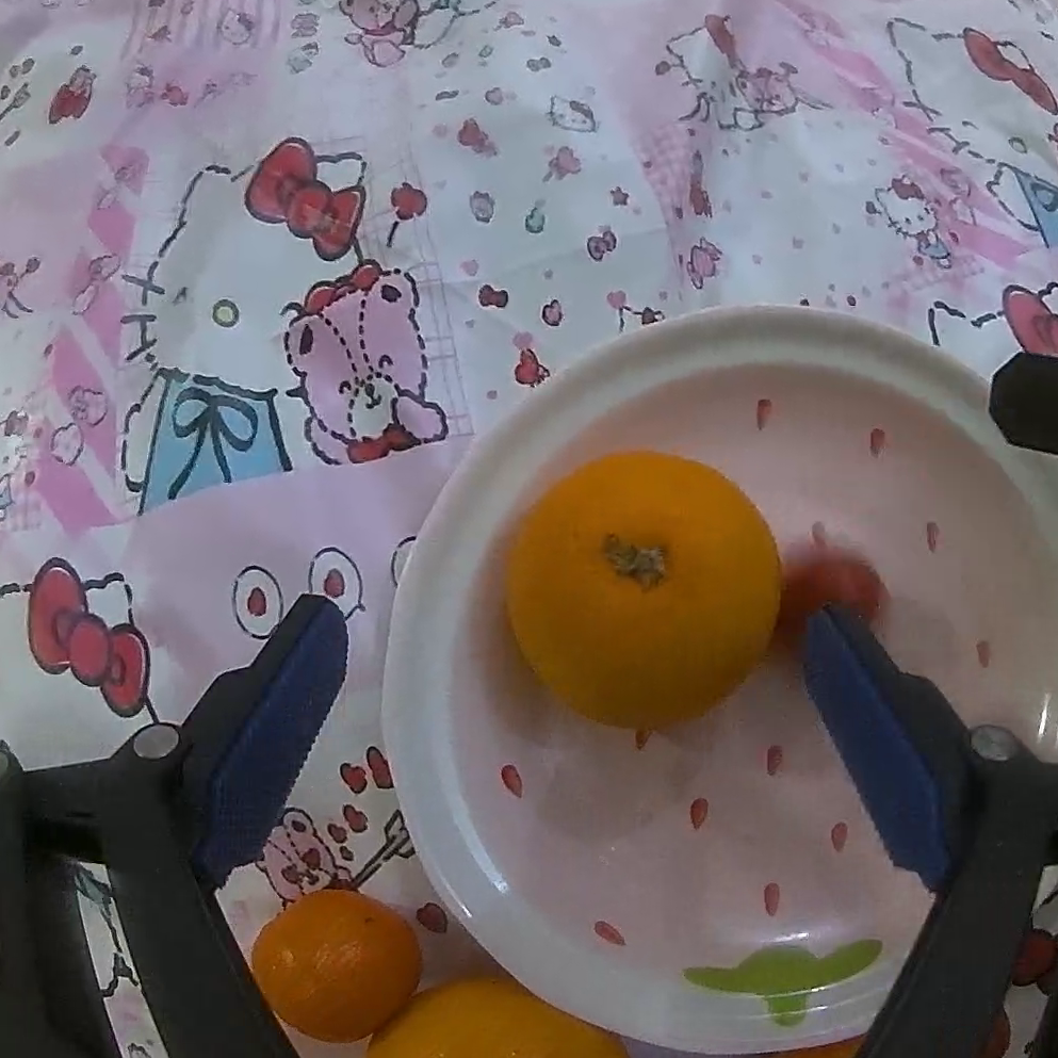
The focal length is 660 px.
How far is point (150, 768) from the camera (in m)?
0.062
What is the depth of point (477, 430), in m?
0.180
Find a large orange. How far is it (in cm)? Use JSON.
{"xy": [643, 576], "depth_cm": 12.5}
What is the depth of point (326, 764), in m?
0.146
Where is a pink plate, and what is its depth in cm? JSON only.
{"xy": [696, 884], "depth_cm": 14.0}
